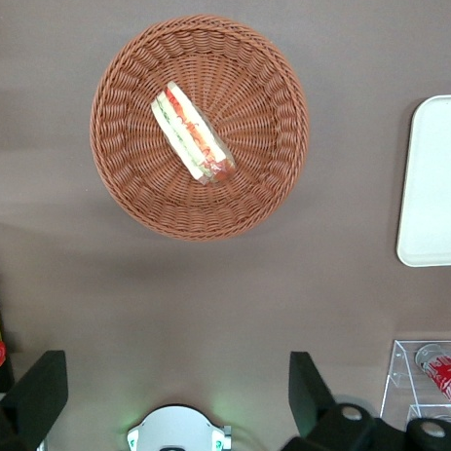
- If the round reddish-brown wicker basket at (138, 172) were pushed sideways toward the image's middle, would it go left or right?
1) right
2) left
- 1) right
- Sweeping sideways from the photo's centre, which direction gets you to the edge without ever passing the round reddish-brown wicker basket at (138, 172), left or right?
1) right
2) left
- 1) right
